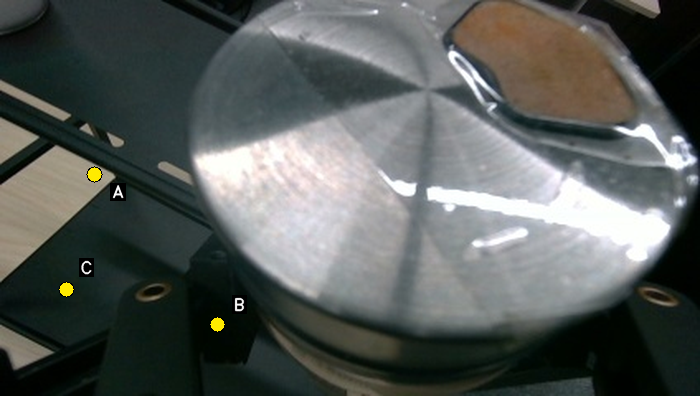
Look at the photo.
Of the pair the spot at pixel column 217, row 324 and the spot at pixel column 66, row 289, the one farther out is the spot at pixel column 66, row 289.
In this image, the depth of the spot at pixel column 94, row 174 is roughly 45 cm.
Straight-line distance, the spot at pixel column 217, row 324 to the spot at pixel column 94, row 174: 48 cm.
